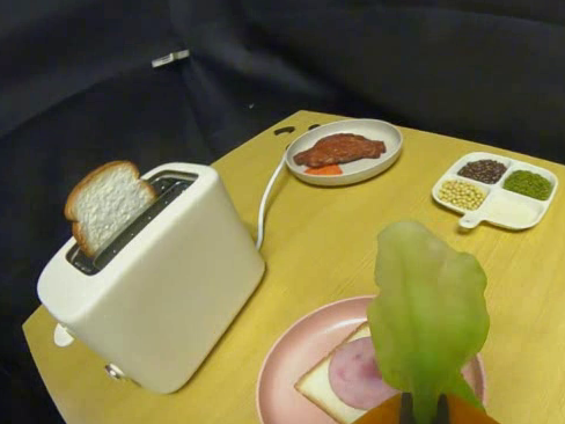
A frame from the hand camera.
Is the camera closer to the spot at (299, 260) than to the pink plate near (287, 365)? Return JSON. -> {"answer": false}
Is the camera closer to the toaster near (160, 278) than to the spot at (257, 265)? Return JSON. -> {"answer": true}
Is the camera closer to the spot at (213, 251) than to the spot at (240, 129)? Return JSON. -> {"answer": true}
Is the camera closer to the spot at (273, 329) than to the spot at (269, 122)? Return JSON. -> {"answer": true}
